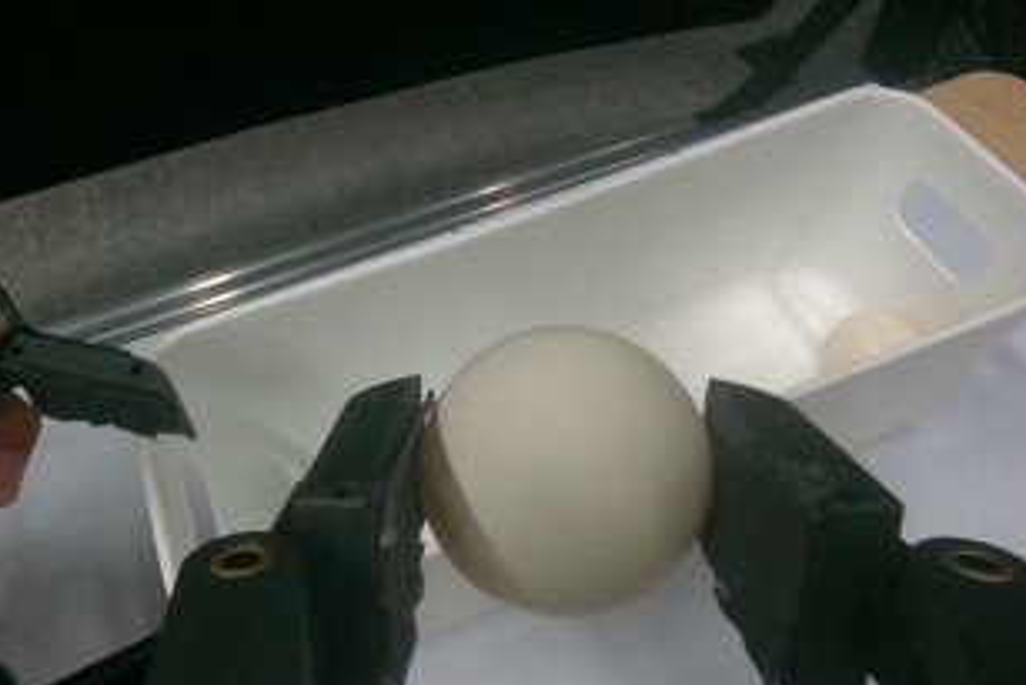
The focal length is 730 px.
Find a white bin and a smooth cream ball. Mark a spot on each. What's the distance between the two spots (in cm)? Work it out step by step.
White bin: at (843, 208), depth ≈ 29.3 cm
Smooth cream ball: at (566, 462), depth ≈ 9.0 cm
Gap across the image ≈ 15.9 cm
Depth gap = 29.3 - 9.0 = 20.3 cm
Distance = sqrt(gap across the image^2 + depth gap^2) = sqrt(15.9^2 + 20.3^2) = 25.8 cm
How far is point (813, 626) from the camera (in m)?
0.07
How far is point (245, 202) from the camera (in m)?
1.38
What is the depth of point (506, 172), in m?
1.36
